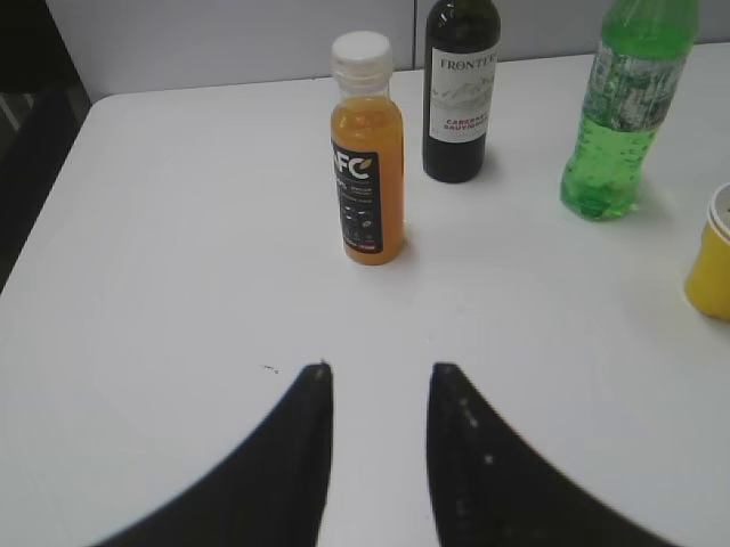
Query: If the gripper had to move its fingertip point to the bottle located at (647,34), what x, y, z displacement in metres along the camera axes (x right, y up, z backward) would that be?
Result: (0.178, 0.176, -0.245)
